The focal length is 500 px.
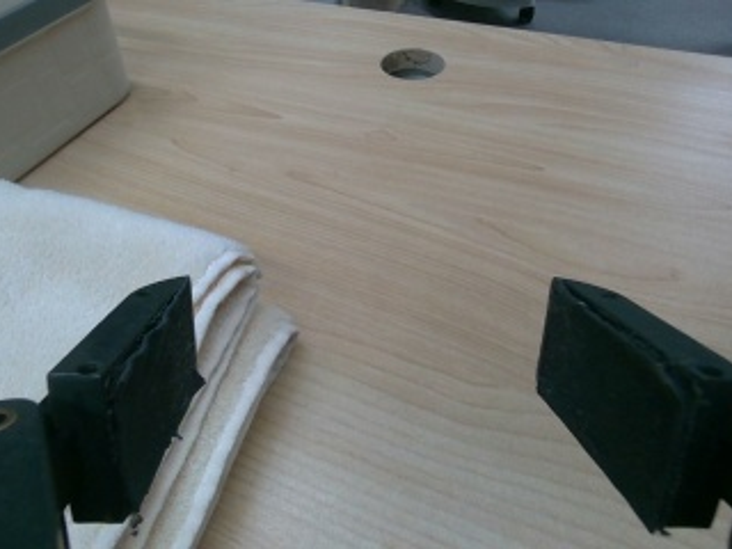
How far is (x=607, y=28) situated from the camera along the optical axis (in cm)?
165.5

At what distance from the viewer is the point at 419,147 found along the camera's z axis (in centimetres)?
31.6

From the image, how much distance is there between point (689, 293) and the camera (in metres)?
0.242

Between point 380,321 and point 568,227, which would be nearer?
point 380,321

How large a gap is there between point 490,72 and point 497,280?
0.667 ft

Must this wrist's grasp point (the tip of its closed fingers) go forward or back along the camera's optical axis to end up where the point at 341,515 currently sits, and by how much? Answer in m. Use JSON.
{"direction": "forward", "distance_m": 0.063}

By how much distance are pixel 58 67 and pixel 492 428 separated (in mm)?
320

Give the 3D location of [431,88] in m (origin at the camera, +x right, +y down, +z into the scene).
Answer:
(0.046, -0.135, 0.364)

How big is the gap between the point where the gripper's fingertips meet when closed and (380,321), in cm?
11.8

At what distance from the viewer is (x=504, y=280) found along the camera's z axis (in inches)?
9.70

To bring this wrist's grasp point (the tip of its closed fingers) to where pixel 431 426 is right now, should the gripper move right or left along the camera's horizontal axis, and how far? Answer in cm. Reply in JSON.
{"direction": "right", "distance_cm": 2.6}

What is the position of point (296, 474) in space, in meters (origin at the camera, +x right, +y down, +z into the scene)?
(-0.026, 0.075, 0.184)

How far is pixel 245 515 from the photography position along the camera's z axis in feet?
0.572

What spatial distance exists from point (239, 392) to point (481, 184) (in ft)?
0.611

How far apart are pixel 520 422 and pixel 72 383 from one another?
0.175 m

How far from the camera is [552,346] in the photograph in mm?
94

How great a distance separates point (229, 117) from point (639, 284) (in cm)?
26.9

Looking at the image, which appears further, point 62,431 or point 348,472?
point 348,472

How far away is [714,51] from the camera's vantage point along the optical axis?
1.536 metres

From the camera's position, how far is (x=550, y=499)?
0.181 metres

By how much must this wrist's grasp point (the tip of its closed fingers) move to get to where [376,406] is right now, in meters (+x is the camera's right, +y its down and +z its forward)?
(0.005, 0.047, 0.090)

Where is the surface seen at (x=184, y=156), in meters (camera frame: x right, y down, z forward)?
(-0.118, -0.076, 0.312)

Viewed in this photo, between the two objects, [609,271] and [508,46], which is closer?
[609,271]

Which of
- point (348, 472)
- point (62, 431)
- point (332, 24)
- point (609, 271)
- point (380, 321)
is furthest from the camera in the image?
point (332, 24)

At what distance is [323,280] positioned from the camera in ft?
0.806

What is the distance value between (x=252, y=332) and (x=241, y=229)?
9.1cm

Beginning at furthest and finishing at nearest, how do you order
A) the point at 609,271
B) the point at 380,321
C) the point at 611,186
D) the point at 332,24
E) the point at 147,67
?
the point at 332,24, the point at 147,67, the point at 611,186, the point at 609,271, the point at 380,321
